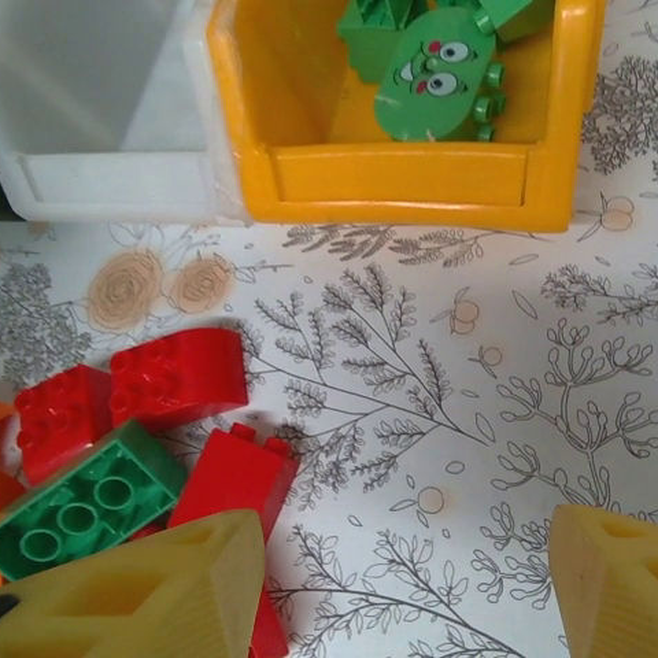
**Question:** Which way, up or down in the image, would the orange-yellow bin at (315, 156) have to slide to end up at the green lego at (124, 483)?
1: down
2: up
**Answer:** 1

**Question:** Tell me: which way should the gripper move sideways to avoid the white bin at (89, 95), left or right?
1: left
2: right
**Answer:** 2

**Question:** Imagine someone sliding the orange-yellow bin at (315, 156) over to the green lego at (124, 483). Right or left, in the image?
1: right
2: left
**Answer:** 2

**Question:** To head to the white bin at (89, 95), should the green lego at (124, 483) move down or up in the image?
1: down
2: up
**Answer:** 2

